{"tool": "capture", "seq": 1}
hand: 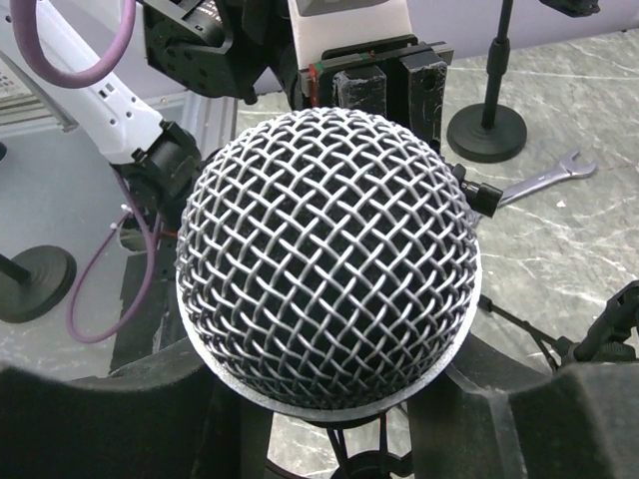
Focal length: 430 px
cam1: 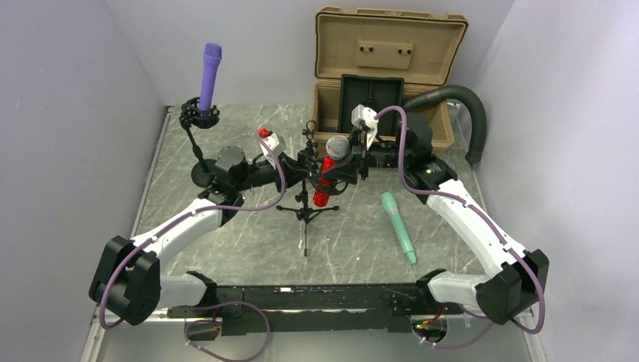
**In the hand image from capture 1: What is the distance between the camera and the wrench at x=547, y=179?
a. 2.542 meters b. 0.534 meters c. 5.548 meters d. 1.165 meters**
b. 0.534 meters

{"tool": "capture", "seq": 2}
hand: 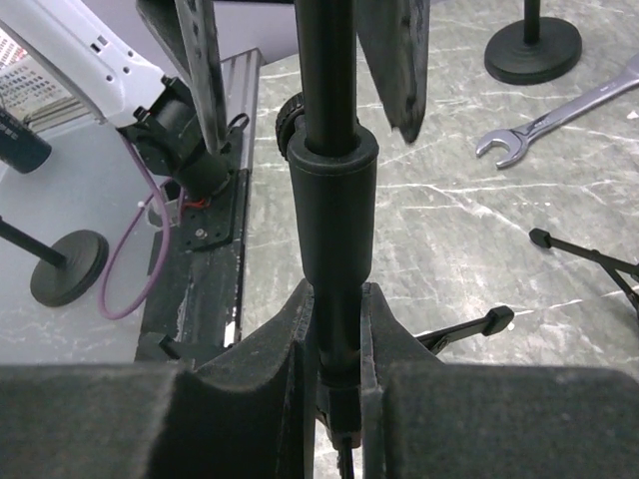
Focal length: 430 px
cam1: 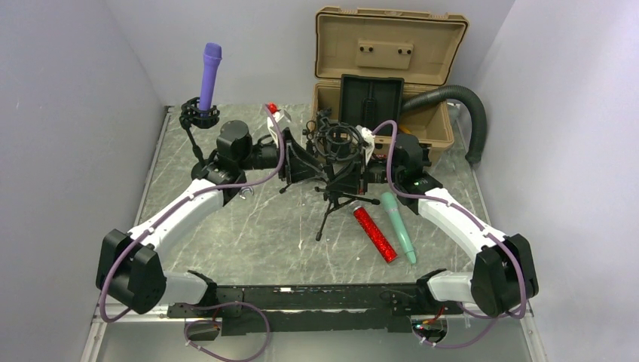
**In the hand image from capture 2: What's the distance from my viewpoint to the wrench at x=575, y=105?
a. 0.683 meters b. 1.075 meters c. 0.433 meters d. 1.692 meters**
c. 0.433 meters

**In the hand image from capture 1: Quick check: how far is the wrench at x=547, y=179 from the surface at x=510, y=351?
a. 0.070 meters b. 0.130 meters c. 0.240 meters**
c. 0.240 meters

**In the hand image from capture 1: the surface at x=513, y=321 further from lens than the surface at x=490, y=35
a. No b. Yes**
a. No

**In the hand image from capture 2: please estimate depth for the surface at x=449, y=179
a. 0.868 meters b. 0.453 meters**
b. 0.453 meters

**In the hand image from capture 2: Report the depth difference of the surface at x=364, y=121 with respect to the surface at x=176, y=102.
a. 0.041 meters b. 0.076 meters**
b. 0.076 meters

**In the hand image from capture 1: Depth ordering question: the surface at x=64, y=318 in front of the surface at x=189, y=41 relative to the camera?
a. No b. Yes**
a. No

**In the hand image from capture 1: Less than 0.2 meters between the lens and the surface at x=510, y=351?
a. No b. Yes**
a. No

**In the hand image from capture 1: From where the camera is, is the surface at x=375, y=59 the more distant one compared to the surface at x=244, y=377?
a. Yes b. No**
a. Yes

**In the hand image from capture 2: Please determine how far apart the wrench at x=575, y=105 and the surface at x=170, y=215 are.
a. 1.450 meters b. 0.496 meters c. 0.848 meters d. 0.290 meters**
b. 0.496 meters

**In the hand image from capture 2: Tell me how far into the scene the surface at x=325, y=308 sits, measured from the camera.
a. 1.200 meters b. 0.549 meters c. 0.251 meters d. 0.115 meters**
d. 0.115 meters

